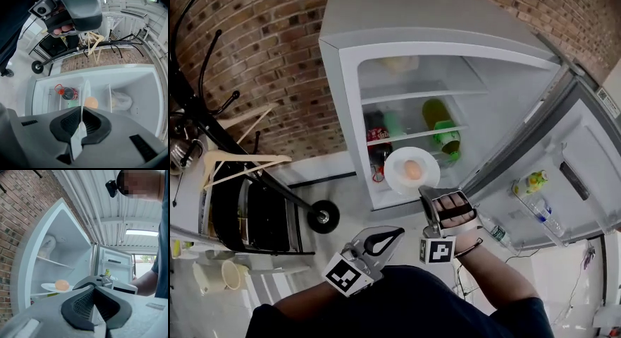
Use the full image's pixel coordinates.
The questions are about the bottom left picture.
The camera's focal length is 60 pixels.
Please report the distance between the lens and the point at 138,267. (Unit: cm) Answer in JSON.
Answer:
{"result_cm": 242.9}
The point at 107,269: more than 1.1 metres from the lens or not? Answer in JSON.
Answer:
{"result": false}
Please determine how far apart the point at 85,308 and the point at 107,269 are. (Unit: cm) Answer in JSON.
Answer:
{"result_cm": 42.0}
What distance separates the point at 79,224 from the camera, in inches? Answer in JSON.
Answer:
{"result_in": 14.9}
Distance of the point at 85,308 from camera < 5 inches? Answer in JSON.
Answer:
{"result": true}
